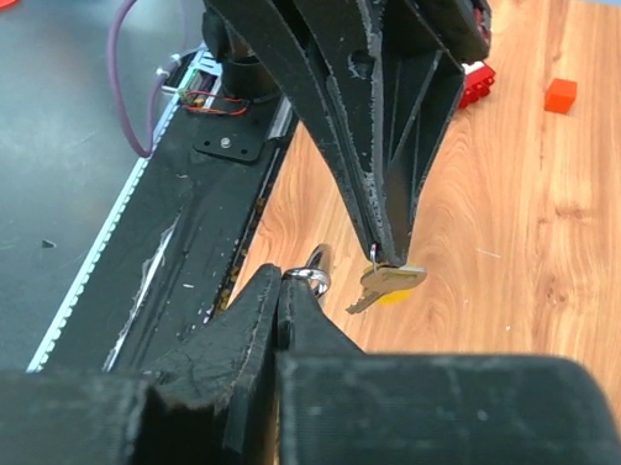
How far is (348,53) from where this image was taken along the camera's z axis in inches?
6.19

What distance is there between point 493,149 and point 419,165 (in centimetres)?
37.2

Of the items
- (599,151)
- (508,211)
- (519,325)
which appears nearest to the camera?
(519,325)

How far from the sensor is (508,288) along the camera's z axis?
471mm

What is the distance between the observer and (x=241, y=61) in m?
0.502

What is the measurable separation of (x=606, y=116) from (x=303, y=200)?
340 millimetres

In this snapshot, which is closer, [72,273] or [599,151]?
[72,273]

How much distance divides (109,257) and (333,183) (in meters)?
0.223

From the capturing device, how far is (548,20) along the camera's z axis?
0.636 metres

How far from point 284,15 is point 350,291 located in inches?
13.26

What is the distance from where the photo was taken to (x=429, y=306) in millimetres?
463

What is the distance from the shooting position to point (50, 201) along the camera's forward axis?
512mm

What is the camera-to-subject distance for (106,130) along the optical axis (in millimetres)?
554

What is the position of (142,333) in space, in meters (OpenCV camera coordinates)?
(-0.143, 0.086, 0.451)

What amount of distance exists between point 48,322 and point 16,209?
0.424 ft

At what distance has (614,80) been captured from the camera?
588 millimetres

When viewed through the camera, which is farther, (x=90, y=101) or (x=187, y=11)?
(x=187, y=11)

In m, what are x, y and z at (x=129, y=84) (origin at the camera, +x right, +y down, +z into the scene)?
(-0.204, -0.166, 0.585)

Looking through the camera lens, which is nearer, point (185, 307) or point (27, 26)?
point (185, 307)

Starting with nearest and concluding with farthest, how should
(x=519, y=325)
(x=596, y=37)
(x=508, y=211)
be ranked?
1. (x=519, y=325)
2. (x=508, y=211)
3. (x=596, y=37)

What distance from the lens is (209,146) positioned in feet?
1.766

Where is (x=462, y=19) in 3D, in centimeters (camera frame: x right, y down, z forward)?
(5.1, -7.2, 17.6)

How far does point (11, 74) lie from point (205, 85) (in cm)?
22.8
